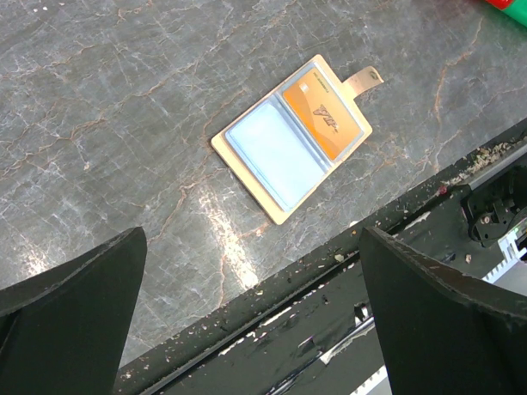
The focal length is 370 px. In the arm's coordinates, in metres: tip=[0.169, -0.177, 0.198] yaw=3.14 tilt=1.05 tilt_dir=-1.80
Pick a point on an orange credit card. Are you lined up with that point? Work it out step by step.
Orange credit card: at (313, 99)
Where the gripper would land if it went straight down: (174, 236)
Offset right in the image ≈ 0.134 m
Offset up in the image ≈ 0.139 m
Image right, in the arm's axes = (cos(yaw), sin(yaw)) = (cos(3.14), sin(3.14)) = (-1.000, 0.002)
Image up, in the arm's axes = (-sin(yaw), cos(yaw)) = (-0.002, -1.000)
Move = offset right × image right + offset up × image up = 0.134 × (-1.000, 0.002) + 0.139 × (-0.002, -1.000) = (-0.134, -0.139) m
Goal = tip + move = (0.169, -0.177) + (-0.134, -0.139) = (0.035, -0.316) m
Distance to move = √((-0.134)² + (-0.139)²) = 0.193 m
Lined up (within 0.02 m)? 0.193 ≥ 0.02, so no
